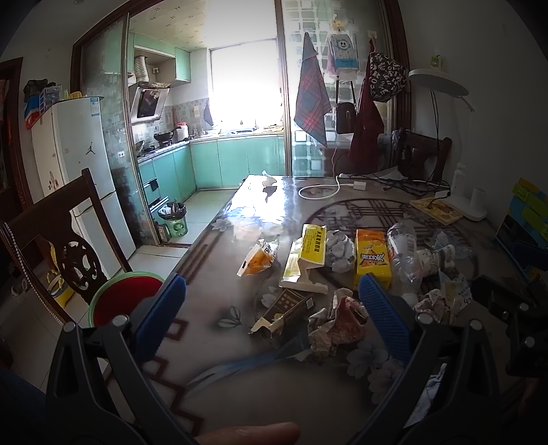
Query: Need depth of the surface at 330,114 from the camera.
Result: 110.8 cm.
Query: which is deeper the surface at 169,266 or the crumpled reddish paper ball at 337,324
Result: The surface at 169,266.
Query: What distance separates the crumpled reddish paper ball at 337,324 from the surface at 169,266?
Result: 160.6 cm.
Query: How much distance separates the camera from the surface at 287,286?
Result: 29.5 cm.
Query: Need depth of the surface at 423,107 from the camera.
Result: 80.5 cm.
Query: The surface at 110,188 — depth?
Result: 137.1 cm.
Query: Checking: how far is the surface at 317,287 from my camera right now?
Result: 28.3 cm.
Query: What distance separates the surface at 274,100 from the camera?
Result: 278.9 cm.
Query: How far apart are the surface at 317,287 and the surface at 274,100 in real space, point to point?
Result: 308.1 cm.
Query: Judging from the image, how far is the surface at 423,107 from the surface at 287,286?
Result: 115.4 cm.
